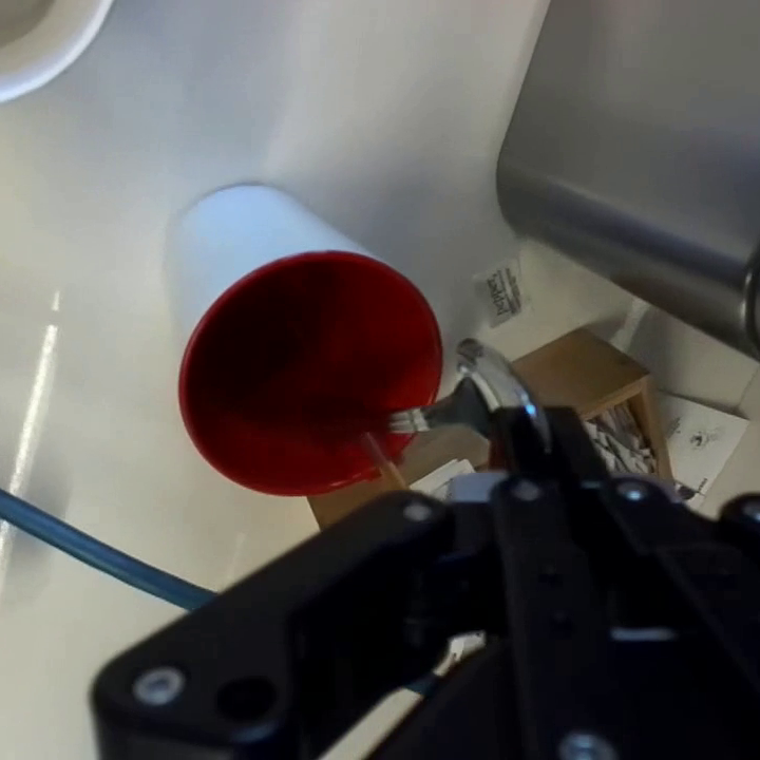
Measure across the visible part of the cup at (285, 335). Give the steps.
Real size ~ 8.3 cm
Endpoints: (201, 453), (353, 241)
Apparent size = sqrt((353 - 201)**2 + (453 - 241)**2) = 261 px
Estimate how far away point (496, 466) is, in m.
0.15
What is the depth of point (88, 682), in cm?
41.5
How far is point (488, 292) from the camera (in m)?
0.40
